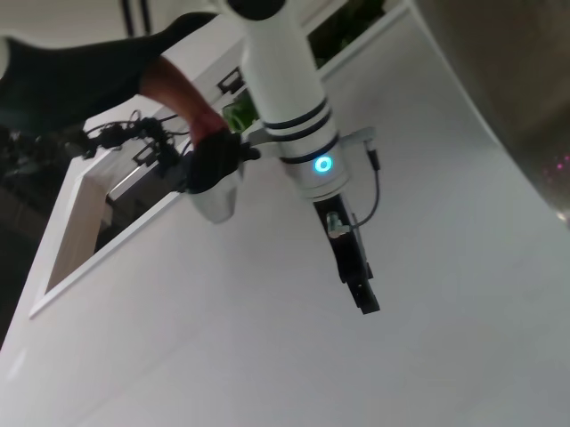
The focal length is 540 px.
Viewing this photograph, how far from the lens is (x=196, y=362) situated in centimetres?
97.6

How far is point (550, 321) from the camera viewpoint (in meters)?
0.603

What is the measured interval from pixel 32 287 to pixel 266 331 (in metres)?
1.296

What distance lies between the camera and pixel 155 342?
3.665ft

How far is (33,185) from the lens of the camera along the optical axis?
178.26 inches

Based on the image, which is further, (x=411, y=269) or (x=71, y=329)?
(x=71, y=329)

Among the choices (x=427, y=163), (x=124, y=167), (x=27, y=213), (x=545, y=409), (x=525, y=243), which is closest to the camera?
(x=545, y=409)

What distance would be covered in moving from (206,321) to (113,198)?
1.842 metres

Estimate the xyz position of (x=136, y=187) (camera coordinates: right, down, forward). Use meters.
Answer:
(-0.682, -0.138, 2.609)

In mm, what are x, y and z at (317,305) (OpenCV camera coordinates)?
(62, 144, 869)

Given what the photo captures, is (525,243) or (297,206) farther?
(297,206)

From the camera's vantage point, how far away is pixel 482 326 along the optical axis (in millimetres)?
653

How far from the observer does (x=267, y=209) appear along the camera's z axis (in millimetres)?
1207

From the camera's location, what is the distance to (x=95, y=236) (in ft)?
7.623

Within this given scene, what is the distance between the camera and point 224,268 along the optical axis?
1.144 metres

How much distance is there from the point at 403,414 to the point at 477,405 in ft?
0.291

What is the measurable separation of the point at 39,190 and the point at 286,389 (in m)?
4.296

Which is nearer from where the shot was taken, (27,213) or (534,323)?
(534,323)

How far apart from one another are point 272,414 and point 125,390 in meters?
0.418

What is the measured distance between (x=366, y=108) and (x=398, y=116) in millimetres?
134

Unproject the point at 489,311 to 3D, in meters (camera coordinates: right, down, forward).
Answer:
(0.254, 0.116, 0.661)

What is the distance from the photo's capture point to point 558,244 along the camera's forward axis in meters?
0.667

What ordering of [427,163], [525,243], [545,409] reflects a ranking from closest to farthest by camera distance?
[545,409] → [525,243] → [427,163]
